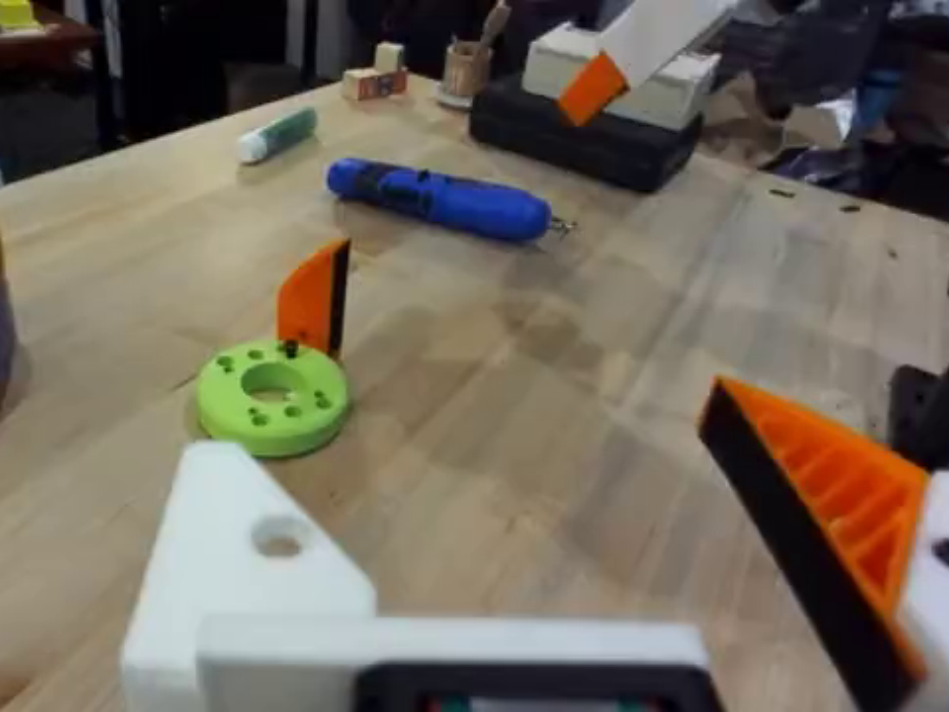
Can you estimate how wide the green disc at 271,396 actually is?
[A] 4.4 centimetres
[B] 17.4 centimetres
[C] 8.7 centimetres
C
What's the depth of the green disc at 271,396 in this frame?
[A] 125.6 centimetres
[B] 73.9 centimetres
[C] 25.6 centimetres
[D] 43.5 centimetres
D
